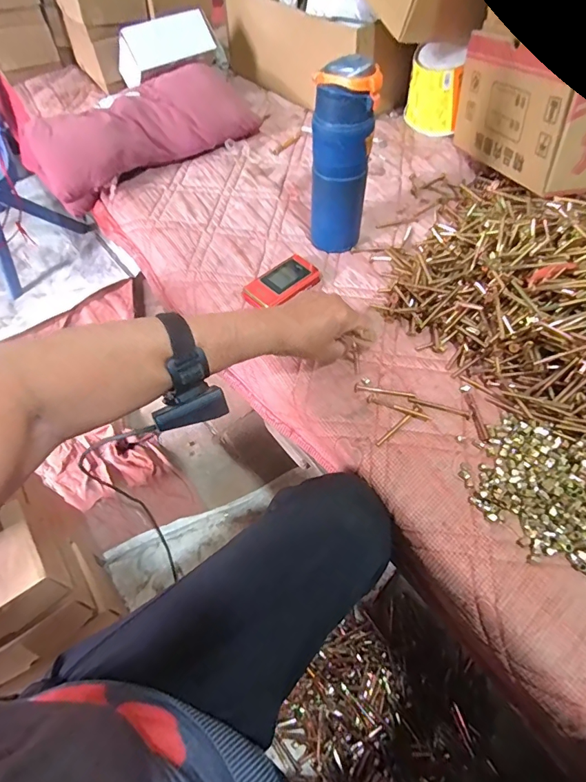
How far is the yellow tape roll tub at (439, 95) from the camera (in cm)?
79.0
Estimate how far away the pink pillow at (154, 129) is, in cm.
78.1
